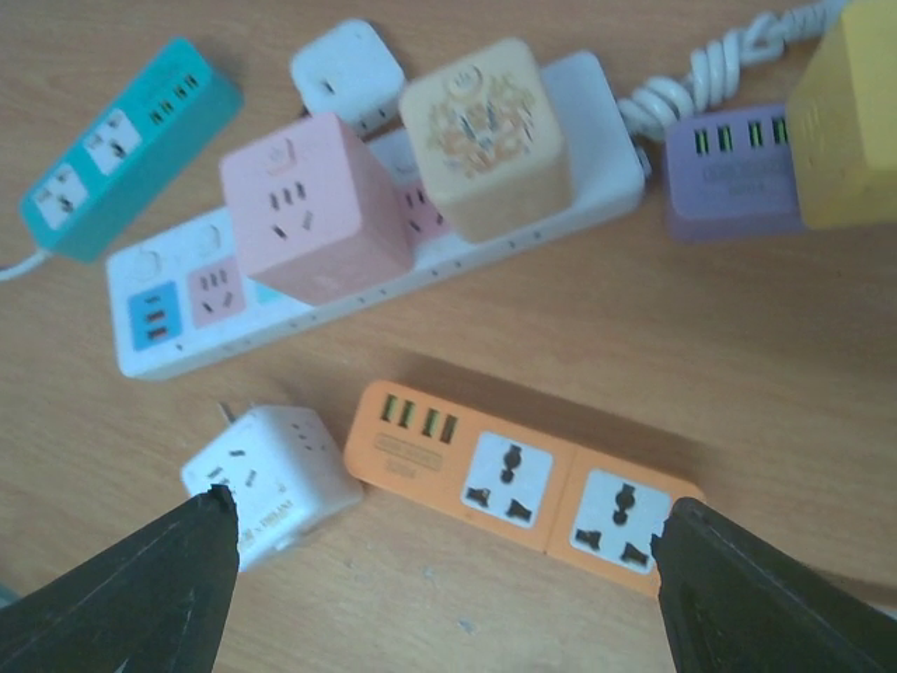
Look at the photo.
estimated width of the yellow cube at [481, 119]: 5.5cm
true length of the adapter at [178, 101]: 15.7cm
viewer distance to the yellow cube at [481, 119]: 20.9cm
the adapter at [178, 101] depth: 33.3cm
